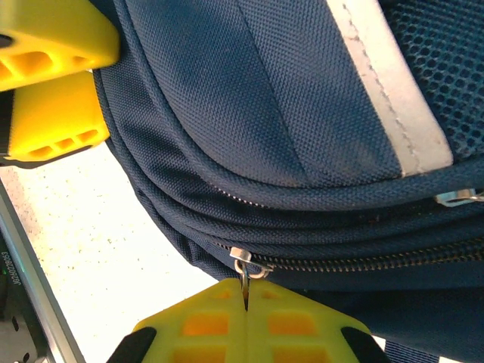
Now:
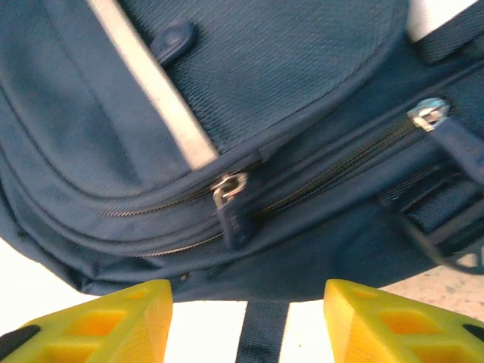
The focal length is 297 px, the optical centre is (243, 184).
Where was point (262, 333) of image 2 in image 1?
out of view
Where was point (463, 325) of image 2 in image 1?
on the gripper
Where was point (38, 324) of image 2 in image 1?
on the gripper
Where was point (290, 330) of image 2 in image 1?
out of view
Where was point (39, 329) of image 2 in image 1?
on the gripper
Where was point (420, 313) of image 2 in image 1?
on the gripper
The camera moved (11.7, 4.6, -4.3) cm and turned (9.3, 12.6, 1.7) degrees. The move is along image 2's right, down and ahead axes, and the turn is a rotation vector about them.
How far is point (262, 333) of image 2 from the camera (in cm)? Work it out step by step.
Match in image 1: out of view, so can't triangulate
Depth by eye ≈ 16.7 cm
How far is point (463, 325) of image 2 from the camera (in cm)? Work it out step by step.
Match in image 1: it moves with the camera, so can't triangulate
Depth by eye ≈ 6.2 cm
